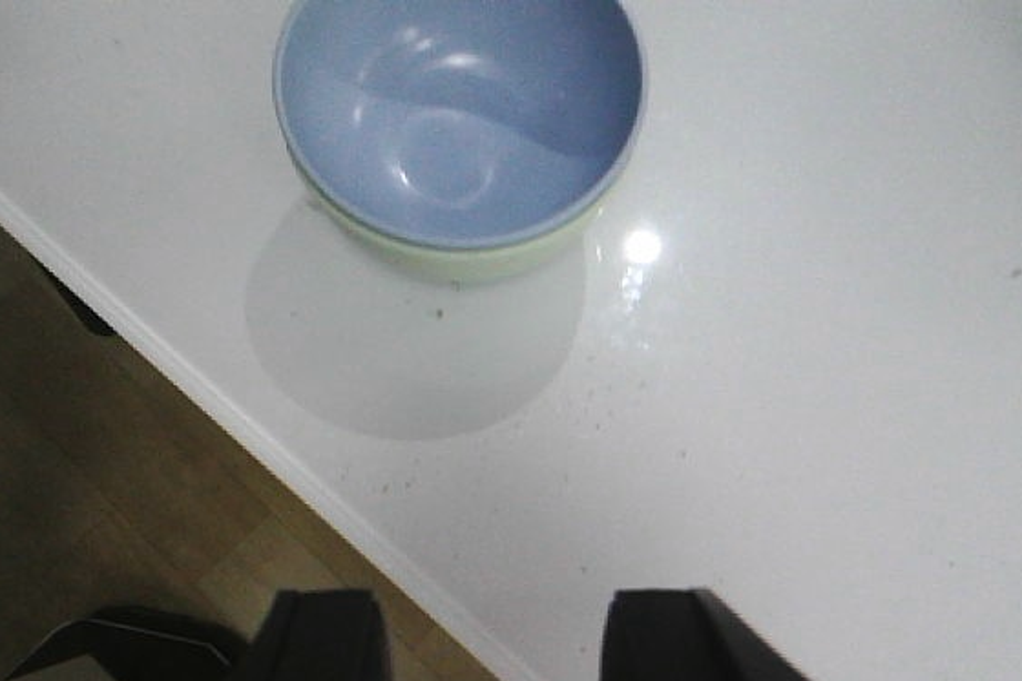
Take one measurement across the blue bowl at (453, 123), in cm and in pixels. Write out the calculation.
Actual size ≈ 12.6 cm
Edges: (281, 125), (637, 125)
Apparent size = 637 − 281 = 356 px
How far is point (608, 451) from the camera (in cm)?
34.9
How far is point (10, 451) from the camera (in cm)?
109.6
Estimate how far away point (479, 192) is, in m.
0.371
